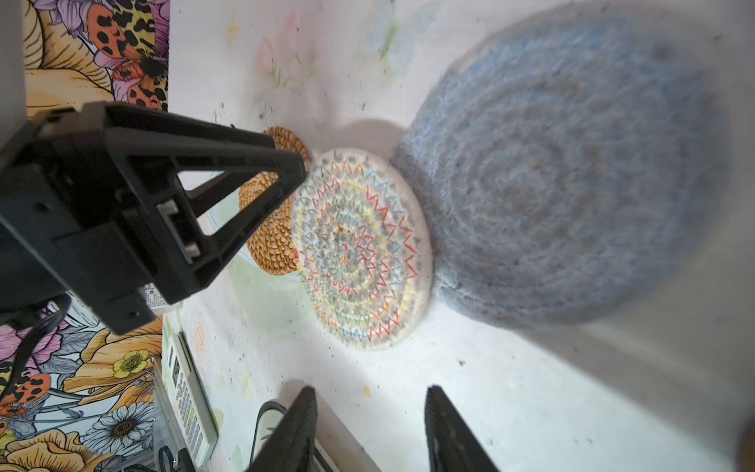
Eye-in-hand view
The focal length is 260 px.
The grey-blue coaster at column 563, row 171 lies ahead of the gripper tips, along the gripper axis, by 3 cm.
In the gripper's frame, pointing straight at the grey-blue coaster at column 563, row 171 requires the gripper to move up.
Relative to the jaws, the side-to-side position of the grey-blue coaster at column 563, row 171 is 7 cm to the right.
